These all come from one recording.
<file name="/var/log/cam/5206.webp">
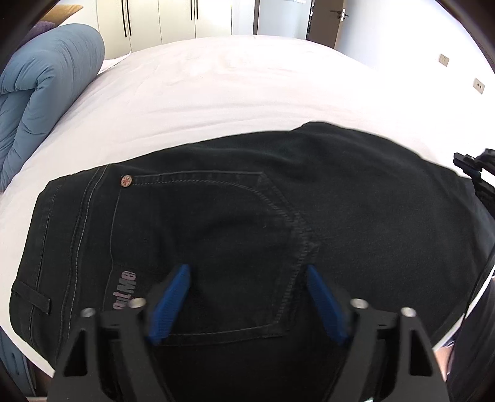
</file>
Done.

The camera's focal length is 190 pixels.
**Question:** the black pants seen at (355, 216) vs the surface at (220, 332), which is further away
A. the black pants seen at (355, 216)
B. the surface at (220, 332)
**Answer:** A.

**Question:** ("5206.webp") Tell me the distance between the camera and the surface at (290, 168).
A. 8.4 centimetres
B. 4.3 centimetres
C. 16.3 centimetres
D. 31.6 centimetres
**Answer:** C.

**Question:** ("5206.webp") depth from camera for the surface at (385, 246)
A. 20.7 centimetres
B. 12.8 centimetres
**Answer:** B.

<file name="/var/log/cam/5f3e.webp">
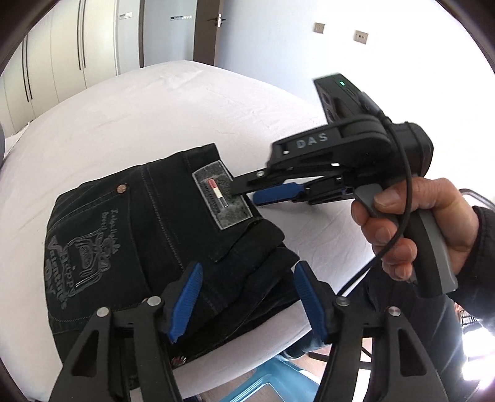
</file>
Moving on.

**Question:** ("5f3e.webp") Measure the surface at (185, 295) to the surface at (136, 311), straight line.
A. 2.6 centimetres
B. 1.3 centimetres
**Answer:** A.

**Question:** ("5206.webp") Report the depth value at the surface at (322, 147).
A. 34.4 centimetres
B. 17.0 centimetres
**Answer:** B.

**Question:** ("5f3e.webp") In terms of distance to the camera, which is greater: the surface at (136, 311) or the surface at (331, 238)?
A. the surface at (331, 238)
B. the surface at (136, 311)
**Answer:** A.

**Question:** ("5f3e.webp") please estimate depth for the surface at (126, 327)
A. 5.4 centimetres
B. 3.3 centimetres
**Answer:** A.

